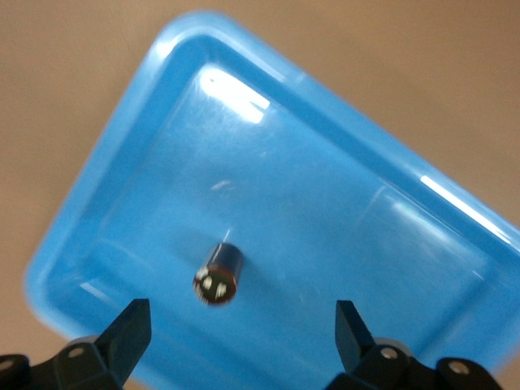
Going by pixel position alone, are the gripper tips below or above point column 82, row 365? Above
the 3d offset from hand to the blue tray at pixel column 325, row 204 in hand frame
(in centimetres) 5.9 cm to the right / 5.1 cm up / 8.5 cm forward
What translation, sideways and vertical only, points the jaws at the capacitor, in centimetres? 1.8 cm to the left / 0.9 cm up
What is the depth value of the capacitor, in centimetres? Approximately 21.1 cm
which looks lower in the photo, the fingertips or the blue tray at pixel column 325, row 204 The fingertips
